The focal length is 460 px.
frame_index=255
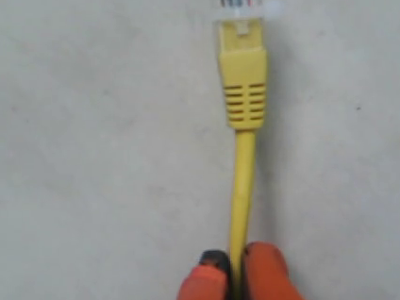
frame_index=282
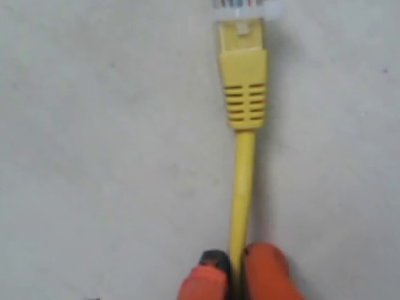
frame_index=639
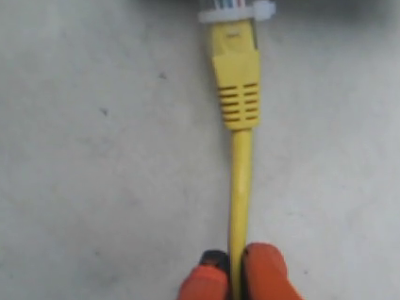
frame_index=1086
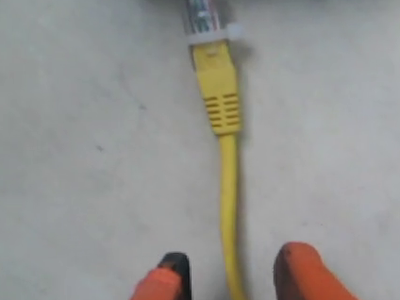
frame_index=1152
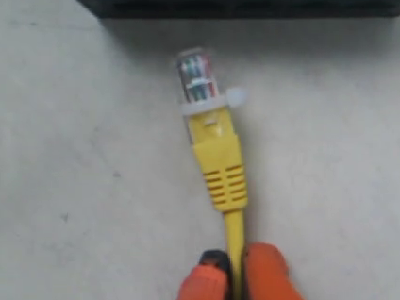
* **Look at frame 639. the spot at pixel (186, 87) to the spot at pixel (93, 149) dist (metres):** 0.030
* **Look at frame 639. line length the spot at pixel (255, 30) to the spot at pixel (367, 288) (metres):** 0.111
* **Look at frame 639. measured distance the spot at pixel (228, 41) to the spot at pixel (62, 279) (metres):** 0.080
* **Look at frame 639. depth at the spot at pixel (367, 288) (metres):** 0.168
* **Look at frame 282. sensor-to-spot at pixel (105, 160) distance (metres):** 0.125
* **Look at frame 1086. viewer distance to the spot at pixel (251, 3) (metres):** 0.136
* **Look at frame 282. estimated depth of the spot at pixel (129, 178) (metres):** 0.126
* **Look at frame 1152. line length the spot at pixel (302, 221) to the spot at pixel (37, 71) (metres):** 0.082
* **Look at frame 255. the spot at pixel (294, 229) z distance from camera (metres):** 0.138
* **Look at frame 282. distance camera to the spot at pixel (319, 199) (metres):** 0.127
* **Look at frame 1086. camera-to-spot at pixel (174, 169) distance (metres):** 0.144
